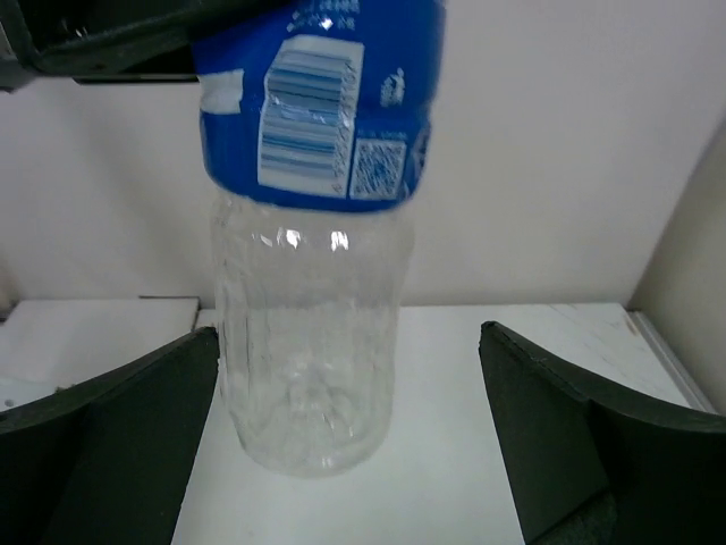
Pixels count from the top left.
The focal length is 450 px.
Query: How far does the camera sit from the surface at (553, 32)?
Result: The depth is 509 mm.
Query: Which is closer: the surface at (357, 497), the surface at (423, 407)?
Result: the surface at (357, 497)
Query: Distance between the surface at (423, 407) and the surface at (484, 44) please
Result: My estimate is 448 mm.
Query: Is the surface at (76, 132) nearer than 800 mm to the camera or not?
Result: yep
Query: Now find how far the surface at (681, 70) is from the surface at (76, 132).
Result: ~746 mm
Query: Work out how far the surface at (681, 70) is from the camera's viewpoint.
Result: 552 mm, roughly.
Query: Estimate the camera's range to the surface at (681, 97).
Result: 573 mm, roughly.
